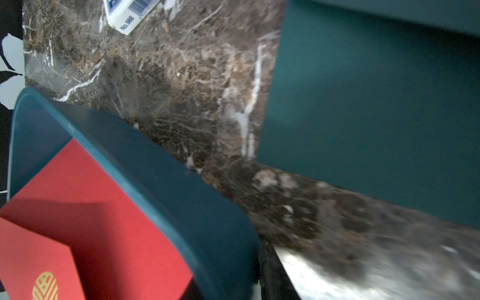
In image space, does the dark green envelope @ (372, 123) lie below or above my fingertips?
In the 2D image, the dark green envelope @ (372, 123) is above the fingertips.

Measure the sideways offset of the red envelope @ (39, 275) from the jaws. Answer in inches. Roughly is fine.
Estimate: 5 inches to the left.

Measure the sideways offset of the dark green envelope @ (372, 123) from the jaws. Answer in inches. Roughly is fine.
Estimate: 3 inches to the right.

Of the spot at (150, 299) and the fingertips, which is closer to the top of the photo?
The fingertips are closer to the top edge than the spot at (150, 299).

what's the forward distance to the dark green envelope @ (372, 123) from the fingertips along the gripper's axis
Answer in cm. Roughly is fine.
Looks like 2 centimeters.

